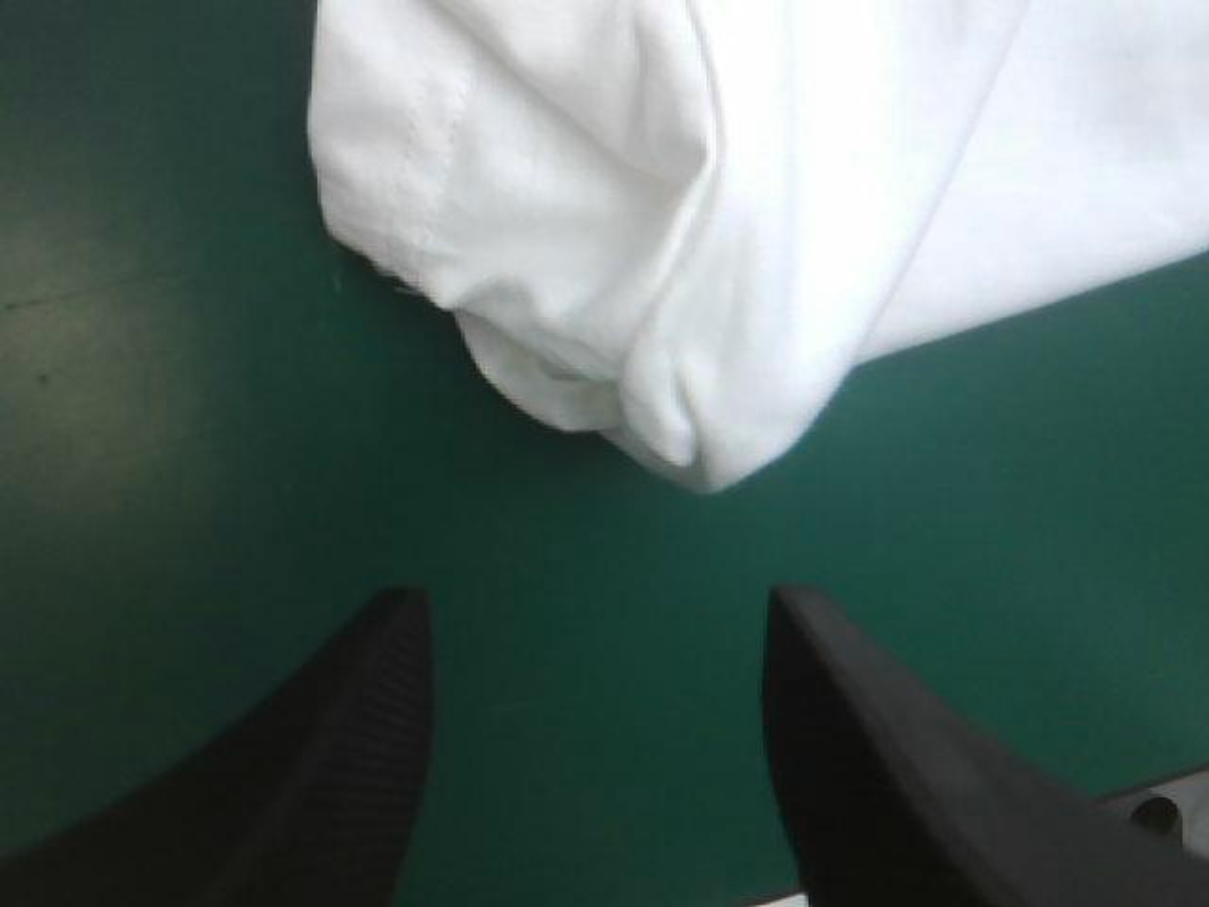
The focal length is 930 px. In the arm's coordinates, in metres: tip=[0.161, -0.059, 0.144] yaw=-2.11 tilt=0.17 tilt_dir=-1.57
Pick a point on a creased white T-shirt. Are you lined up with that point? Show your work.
Creased white T-shirt: at (920, 146)
Going straight down, the gripper lands at: (551, 475)
Gap right in the image ≈ 0.063 m
Gap up in the image ≈ 0.061 m
Image right, in the arm's axes = (cos(yaw), sin(yaw)) = (cos(-2.11), sin(-2.11)) = (-0.513, -0.858)
Image up, in the arm's axes = (-sin(yaw), cos(yaw)) = (0.858, -0.513)
Move = gap right × image right + gap up × image up = 0.063 × (-0.513, -0.858) + 0.061 × (0.858, -0.513) = (0.020, -0.085) m
Target = tip + move = (0.161, -0.059) + (0.020, -0.085) = (0.181, -0.144) m
Length of the move = √(0.020² + (-0.085)²) = 0.087 m
Lined up (within 0.02 m)? 0.087 ≥ 0.02, so no
